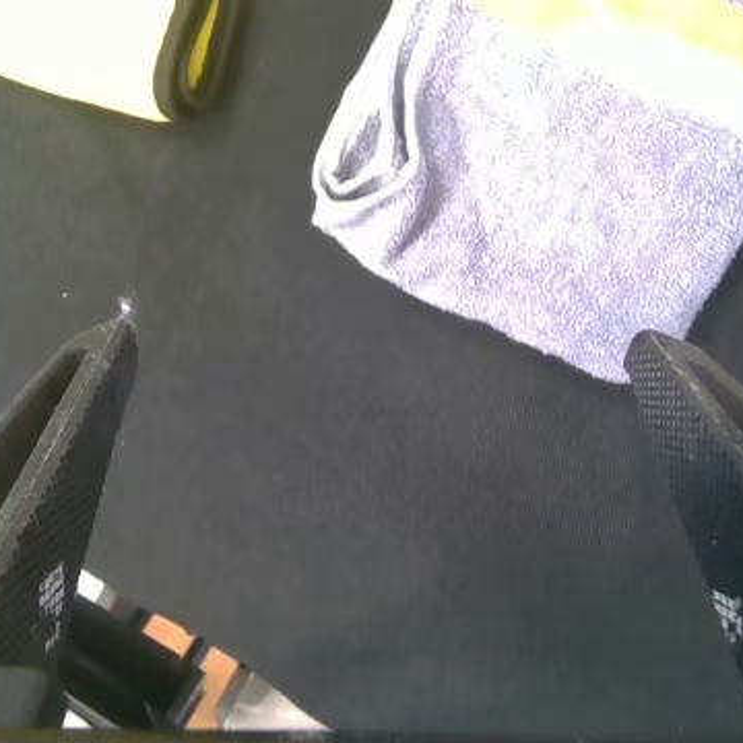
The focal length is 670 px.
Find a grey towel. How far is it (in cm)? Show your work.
Position in the image: (547, 174)
Opposite edges: (351, 81), (734, 249)
Span in pixels = sqrt((734 - 351)^2 + (249 - 81)^2) = 418 px
Physical span ≈ 15.9 cm
Distance from the camera = focal length * physical span / span in pixels = 670 * 15.9 / 418 = 25.5 cm
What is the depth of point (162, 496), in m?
0.367
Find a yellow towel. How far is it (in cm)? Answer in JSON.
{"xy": [124, 54], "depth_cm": 29.8}
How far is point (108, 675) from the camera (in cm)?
46.6
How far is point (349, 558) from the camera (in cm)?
35.0
